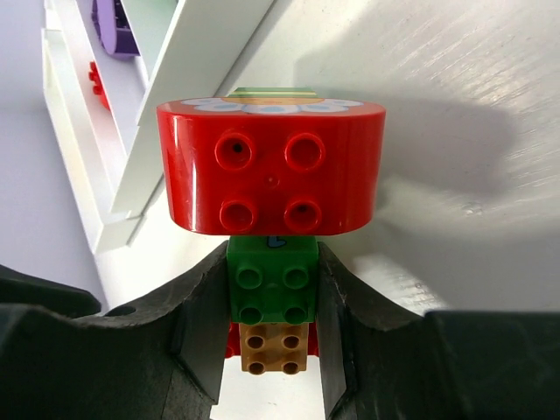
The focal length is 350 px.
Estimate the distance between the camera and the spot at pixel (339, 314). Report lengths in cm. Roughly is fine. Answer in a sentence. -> The camera is 8 cm from the spot at pixel (339, 314).
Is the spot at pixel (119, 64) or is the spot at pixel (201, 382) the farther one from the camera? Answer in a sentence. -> The spot at pixel (119, 64) is the farther one.
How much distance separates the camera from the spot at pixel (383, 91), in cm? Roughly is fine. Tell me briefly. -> Estimated at 13 cm.
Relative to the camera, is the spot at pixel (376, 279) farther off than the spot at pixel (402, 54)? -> Yes.
